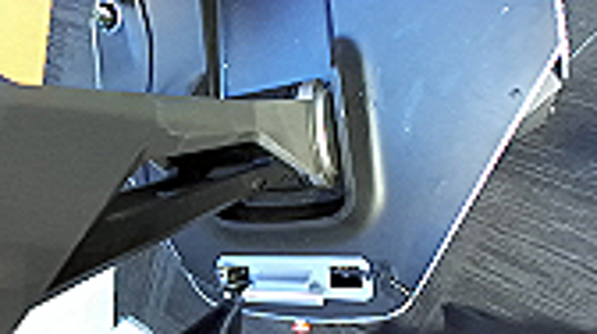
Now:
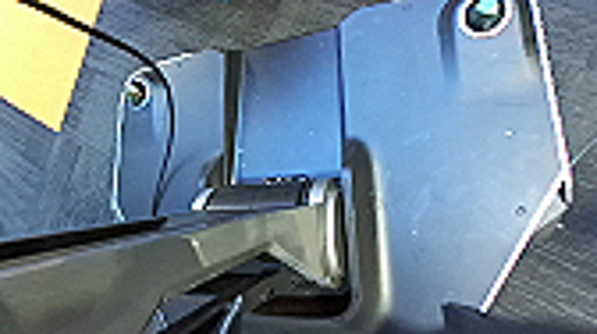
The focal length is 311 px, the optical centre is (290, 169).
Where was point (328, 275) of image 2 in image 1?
[321, 171]
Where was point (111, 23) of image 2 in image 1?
out of view
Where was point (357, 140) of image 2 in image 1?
[344, 37]
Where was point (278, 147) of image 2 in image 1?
[264, 58]
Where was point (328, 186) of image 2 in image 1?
[317, 86]
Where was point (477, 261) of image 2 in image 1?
[470, 148]
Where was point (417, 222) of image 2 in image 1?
[410, 117]
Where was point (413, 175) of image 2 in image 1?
[405, 69]
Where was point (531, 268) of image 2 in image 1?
[523, 171]
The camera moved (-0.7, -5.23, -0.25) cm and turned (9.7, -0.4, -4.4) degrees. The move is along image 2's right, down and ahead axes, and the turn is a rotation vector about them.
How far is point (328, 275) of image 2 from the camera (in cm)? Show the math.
Same point in image 1: (321, 171)
Lens distortion: small
With the camera's turn undone = (321, 171) rotated by (-9.7, 0.4, 4.4) degrees = (321, 227)
Shift in y = 227 - 275 = -48 px
Pixels from centre = 227 - 169 = 58 px
Depth = (focal length · move down - pixels from centre · move ahead) / shift = (311 · (-5.23) - 58 · (-0.25)) / (-48) = (-1626.53 - (-14.5)) / (-48) = -1612.03 / (-48) = 33.6 cm
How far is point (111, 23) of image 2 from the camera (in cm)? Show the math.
Same point in image 1: out of view, so can't triangulate
Depth ≈ 95.6 cm
